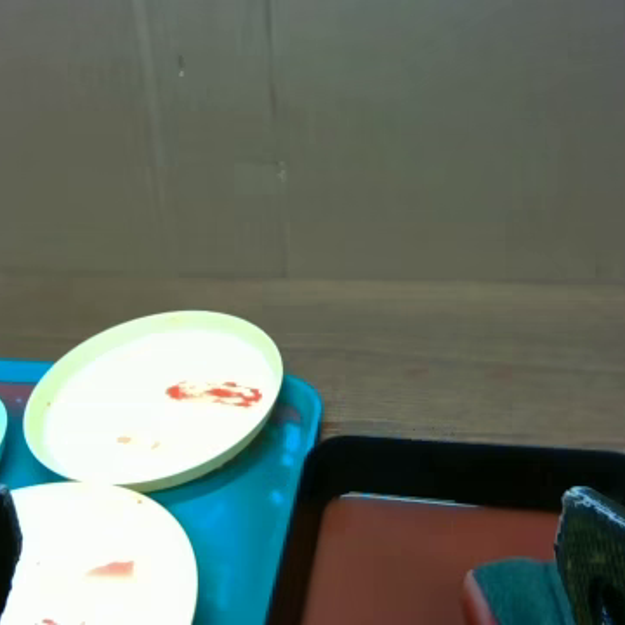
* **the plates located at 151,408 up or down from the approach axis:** down
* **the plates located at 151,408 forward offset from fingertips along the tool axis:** 27.3 cm
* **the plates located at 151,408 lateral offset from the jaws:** 9.9 cm left
